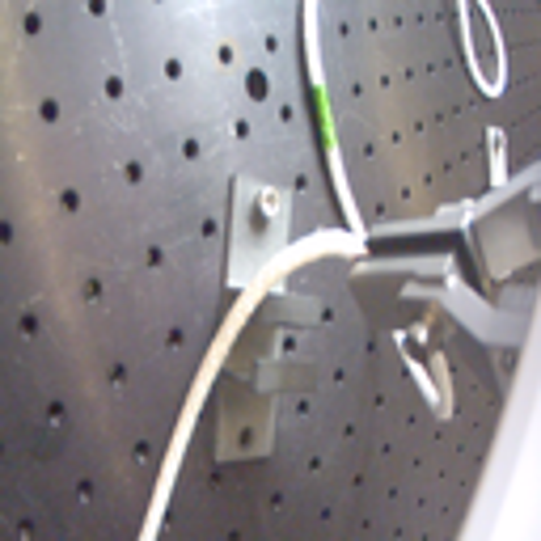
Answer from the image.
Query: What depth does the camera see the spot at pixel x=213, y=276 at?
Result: 7.0 inches
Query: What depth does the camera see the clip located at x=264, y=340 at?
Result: 7.3 inches
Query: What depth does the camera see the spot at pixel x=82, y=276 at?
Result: 5.7 inches
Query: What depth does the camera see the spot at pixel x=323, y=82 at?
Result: 7.9 inches
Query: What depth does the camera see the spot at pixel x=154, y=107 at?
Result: 6.3 inches
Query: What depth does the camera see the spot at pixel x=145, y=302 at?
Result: 6.3 inches
